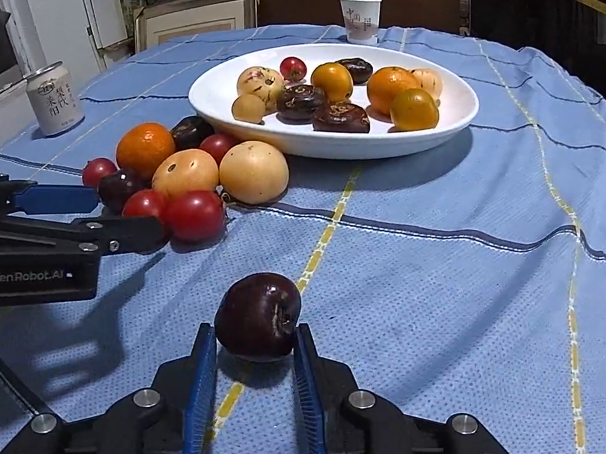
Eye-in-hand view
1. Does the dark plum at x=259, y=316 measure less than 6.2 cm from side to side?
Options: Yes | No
Yes
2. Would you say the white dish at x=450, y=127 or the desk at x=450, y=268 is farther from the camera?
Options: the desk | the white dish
the white dish
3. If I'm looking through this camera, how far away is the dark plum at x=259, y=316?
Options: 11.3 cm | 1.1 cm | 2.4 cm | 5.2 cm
11.3 cm
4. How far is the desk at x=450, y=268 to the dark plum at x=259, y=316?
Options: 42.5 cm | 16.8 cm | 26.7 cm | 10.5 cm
10.5 cm
